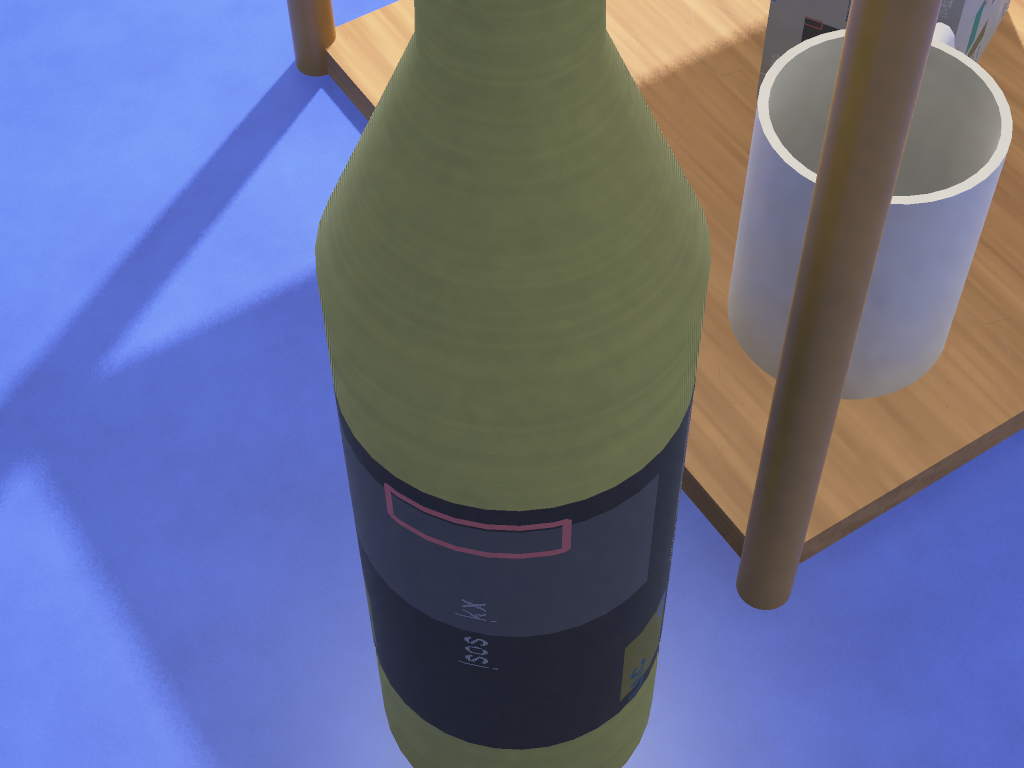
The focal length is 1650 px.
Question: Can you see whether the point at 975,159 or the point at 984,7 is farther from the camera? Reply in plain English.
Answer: That would be the point at 984,7.

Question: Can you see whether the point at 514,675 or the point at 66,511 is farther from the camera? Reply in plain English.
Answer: That would be the point at 66,511.

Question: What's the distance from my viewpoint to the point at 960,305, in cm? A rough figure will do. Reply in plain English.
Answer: Approximately 53cm.

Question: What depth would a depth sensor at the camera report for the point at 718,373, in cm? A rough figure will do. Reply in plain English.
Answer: Roughly 52cm from the viewpoint.

